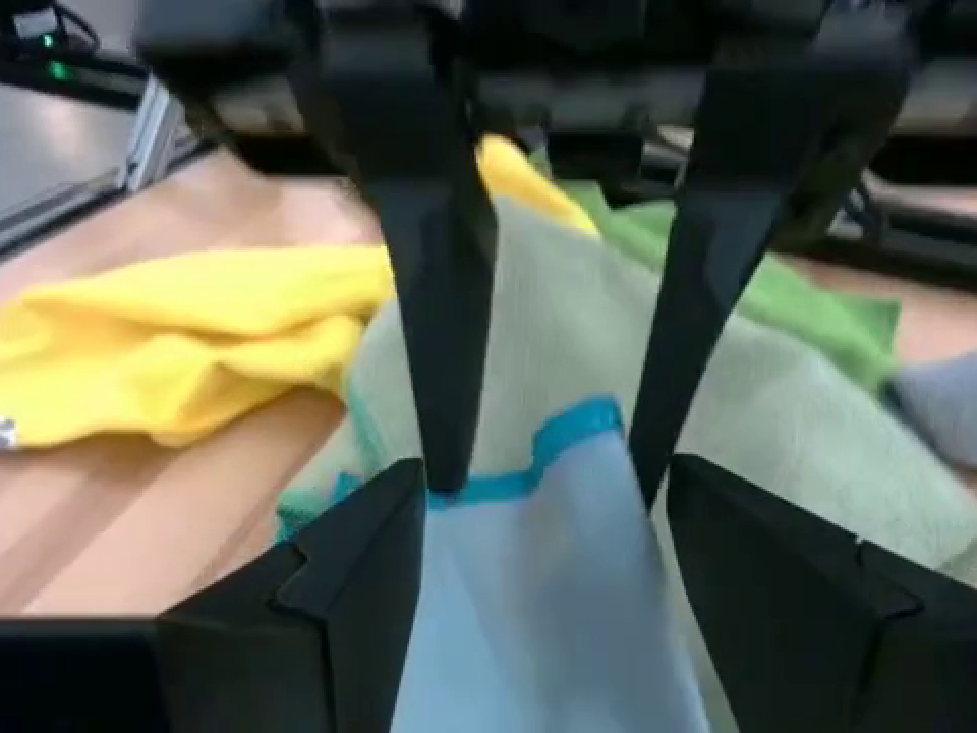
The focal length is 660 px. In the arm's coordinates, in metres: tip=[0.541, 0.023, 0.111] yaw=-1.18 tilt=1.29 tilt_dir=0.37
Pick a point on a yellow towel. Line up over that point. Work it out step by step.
Yellow towel: pixel (149, 347)
Spot straight below the gripper: (542, 506)
Error right in the picture ≈ -0.152 m
Error up in the picture ≈ 0.159 m
Picture right, in the arm's axes = (cos(yaw), sin(yaw)) = (cos(-1.18), sin(-1.18)) = (0.381, -0.925)
Picture up, in the arm's axes = (-sin(yaw), cos(yaw)) = (0.925, 0.381)
Move = error right · picture right + error up · picture up = -0.152 · (0.381, -0.925) + 0.159 · (0.925, 0.381) = (0.089, 0.201) m
New position = tip + move = (0.541, 0.023) + (0.089, 0.201) = (0.630, 0.224) m
Length of the move = √(0.089² + 0.201²) = 0.220 m
Lined up before the move (within 0.02 m)? 0.220 ≥ 0.02, so no
